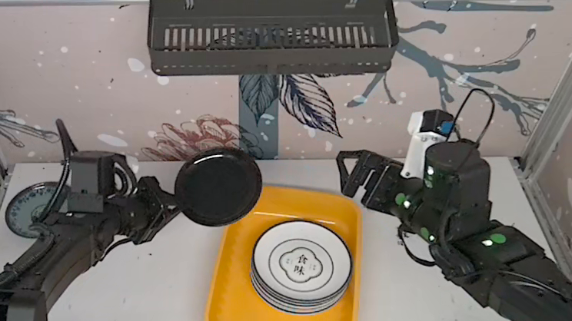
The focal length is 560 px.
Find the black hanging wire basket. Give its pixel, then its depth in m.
(353, 31), 0.953 m
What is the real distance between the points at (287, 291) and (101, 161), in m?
0.400
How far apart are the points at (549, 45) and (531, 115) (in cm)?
17.5
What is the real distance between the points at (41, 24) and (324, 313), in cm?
72.7
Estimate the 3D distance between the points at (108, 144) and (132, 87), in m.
0.159
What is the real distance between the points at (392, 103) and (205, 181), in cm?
46.4
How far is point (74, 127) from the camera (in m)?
1.193
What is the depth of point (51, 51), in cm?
106.0
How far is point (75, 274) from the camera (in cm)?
67.2
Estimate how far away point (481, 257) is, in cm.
57.6
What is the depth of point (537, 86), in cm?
112.2
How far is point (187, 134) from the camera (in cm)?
121.3
